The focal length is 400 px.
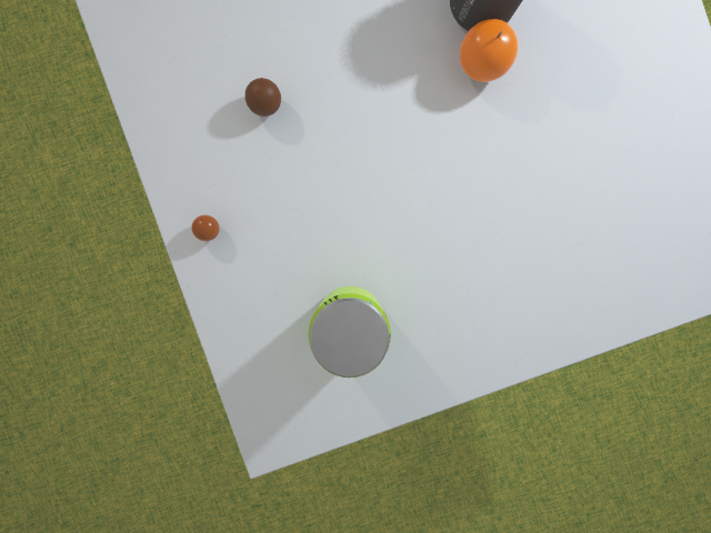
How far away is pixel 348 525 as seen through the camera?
3.758 feet

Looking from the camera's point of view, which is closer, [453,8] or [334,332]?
[334,332]

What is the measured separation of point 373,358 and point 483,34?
373 millimetres

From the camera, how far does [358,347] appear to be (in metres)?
0.38

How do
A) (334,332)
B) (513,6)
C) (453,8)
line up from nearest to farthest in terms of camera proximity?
(334,332) → (513,6) → (453,8)

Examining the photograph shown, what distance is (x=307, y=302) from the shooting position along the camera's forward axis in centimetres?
51.0

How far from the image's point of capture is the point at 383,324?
37.5 cm

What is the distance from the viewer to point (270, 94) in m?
0.47

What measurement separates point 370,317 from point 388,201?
0.19 metres

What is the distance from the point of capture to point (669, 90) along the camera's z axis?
0.51 m

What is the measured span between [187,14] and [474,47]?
35.4cm

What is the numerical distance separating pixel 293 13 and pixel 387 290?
36.5 centimetres

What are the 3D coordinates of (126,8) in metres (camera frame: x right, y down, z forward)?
(-0.285, -0.321, 0.501)

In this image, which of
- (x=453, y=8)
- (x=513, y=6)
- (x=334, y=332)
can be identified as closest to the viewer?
(x=334, y=332)

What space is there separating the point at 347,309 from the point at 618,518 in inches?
50.48

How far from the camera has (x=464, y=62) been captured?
47.2cm

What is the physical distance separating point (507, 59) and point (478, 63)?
0.03 meters

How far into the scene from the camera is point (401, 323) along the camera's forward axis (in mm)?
511

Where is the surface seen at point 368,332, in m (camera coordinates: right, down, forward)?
(0.012, 0.062, 0.375)

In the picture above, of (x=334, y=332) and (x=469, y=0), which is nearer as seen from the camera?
(x=334, y=332)

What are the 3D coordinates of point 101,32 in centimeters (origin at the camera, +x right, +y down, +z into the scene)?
(-31.6, -29.1, 50.2)

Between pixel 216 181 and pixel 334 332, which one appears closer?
pixel 334 332

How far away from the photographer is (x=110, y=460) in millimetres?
1136
